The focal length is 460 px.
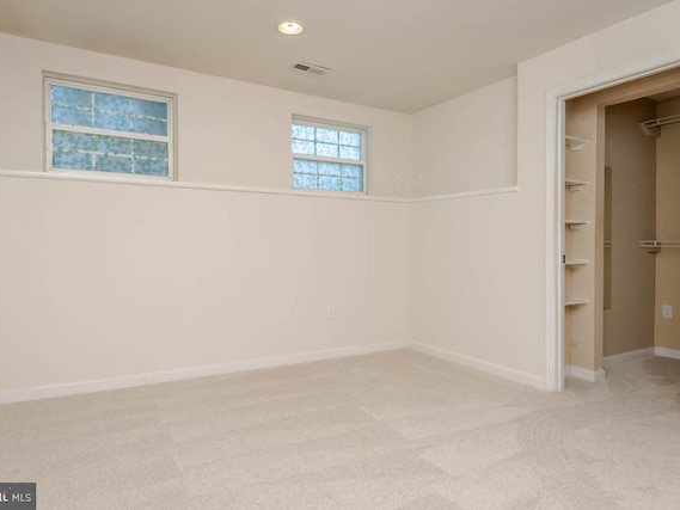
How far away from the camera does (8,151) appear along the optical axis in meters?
3.18

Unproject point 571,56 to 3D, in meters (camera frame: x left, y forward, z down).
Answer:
(-1.62, 3.23, -1.39)

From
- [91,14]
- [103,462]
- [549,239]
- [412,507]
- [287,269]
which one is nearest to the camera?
[412,507]

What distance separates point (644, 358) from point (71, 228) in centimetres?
509

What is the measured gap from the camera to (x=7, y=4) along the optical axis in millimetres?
2736

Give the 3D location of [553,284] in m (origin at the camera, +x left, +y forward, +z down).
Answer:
(-1.58, 3.40, 0.22)

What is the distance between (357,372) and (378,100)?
2627 mm

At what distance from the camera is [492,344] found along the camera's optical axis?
3903 millimetres

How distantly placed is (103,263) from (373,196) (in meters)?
2.54

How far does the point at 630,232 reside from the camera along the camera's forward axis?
14.6 ft

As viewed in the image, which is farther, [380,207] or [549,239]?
[380,207]

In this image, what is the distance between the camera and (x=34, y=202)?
3.13 m

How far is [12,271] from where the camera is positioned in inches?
122

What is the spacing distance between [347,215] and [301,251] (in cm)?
60

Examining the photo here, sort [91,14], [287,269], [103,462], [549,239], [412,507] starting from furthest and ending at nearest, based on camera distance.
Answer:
[287,269] → [549,239] → [91,14] → [103,462] → [412,507]

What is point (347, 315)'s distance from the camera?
449 cm

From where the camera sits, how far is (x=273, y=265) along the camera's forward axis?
4.07m

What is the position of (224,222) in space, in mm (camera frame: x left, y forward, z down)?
(967, 3821, -269)

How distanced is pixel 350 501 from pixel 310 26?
2782 mm

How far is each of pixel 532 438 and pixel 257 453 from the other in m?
1.48

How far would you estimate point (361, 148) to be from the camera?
4.84m

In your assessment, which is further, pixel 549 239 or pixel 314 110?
pixel 314 110

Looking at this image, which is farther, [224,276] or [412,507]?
[224,276]
